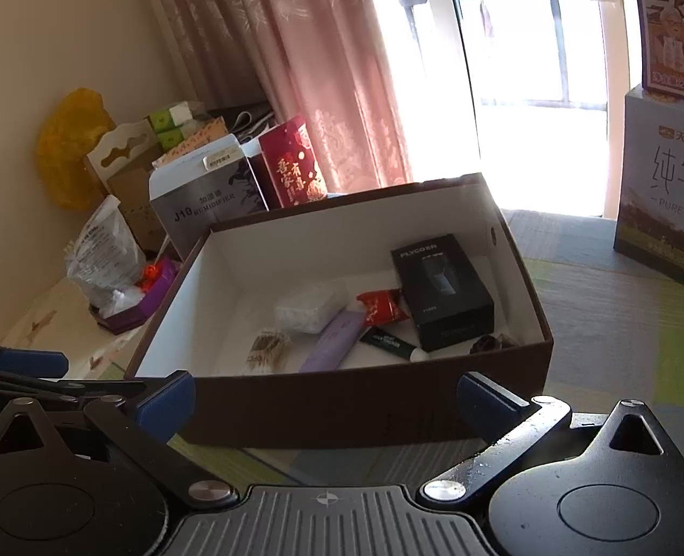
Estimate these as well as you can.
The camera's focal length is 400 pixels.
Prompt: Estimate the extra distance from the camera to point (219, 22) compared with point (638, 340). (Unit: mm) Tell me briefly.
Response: Just about 1154 millimeters.

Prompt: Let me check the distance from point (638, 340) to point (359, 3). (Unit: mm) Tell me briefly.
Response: ~1329 millimeters

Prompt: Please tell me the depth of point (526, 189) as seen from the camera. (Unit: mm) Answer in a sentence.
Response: It's 1594 millimeters away.

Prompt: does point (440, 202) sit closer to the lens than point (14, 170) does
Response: Yes.

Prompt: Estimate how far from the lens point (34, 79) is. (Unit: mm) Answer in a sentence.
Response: Its depth is about 1180 millimeters.

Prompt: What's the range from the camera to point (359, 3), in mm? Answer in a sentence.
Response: It's about 1154 millimeters away.

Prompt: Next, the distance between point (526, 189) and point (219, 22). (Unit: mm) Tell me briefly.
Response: Around 1557 millimeters.

